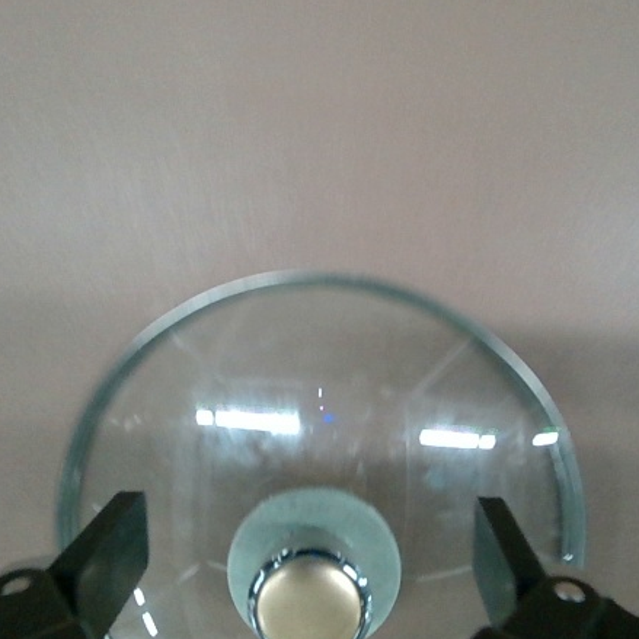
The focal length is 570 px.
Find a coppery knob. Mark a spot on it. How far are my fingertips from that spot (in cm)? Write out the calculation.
Where the fingertips would meet: pixel (311, 528), depth: about 16.4 cm
Coppery knob: pixel (307, 600), depth: about 19.5 cm
Forward = object depth - fingertip depth = 19.5 - 16.4 = 3.1 cm
Right of the fingertips: about -0.3 cm
Down from the fingertips: about 3.7 cm
Total distance = sqrt(forward^2 + right^2 + down^2) = sqrt(3.1^2 + (-0.3)^2 + 3.7^2) = 4.8 cm
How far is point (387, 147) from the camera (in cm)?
25.2
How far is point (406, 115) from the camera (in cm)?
25.2
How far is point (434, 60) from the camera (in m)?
0.25
